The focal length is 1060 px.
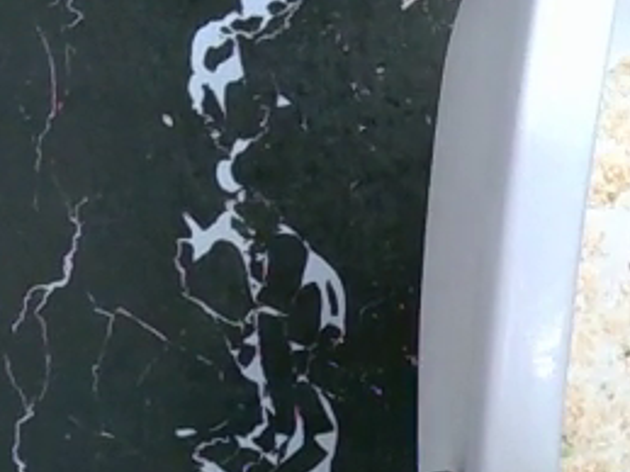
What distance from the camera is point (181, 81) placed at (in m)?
0.339

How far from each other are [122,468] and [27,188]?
9.2cm

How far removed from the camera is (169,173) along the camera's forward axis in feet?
1.121

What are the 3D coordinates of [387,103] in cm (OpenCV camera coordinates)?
(2.3, -3.9, 32.8)

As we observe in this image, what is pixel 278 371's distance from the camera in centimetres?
34.0

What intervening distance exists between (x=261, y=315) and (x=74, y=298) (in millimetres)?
59

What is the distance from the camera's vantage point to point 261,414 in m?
0.342

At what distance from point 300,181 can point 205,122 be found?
3.3cm

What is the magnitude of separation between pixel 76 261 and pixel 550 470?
262mm

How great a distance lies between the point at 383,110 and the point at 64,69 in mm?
96

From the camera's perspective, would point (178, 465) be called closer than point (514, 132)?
No

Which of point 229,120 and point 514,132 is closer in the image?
point 514,132

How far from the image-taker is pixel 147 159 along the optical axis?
34.2 centimetres

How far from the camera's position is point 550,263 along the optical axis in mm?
107

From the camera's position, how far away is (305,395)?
339 mm

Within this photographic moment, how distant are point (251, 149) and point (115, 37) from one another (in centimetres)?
5.1

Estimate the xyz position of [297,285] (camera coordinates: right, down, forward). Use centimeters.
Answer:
(-0.4, 1.6, 33.7)

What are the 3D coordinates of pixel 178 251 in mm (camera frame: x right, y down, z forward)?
(-40, 6, 343)

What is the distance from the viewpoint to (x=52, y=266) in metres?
0.350

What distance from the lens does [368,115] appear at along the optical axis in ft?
1.080
